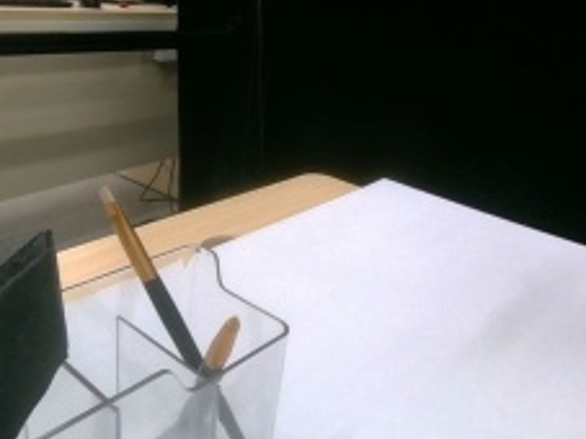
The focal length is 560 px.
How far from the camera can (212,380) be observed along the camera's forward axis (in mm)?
192

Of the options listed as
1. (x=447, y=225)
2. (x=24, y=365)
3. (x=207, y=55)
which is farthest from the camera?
(x=207, y=55)

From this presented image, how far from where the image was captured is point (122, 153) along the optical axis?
5.884 feet

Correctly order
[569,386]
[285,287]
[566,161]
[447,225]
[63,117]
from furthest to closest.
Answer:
[63,117]
[566,161]
[447,225]
[285,287]
[569,386]

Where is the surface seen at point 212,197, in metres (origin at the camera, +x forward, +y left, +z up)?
(1.628, 0.234, 0.064)

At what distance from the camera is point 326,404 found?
31.3 cm

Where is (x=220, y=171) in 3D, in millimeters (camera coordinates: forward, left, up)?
(1599, 208, 137)

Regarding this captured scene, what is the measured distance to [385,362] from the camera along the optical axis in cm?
35.4

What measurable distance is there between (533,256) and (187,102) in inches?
42.00

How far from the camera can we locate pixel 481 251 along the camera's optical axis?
1.707 ft

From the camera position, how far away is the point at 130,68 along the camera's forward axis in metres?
1.708

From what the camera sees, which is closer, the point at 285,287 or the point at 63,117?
the point at 285,287

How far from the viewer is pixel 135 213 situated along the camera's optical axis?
2067 millimetres

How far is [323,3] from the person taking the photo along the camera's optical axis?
1478 millimetres

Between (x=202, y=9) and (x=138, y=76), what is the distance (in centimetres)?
49.1

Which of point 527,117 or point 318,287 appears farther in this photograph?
point 527,117

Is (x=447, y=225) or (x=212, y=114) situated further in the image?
(x=212, y=114)

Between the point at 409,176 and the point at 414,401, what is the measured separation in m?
1.164

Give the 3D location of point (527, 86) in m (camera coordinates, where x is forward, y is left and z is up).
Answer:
(1.195, -0.500, 0.284)

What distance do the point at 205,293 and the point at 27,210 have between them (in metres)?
1.868

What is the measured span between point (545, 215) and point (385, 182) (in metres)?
0.736

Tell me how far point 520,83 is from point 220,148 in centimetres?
78.4

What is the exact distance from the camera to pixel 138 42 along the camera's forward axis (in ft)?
3.961
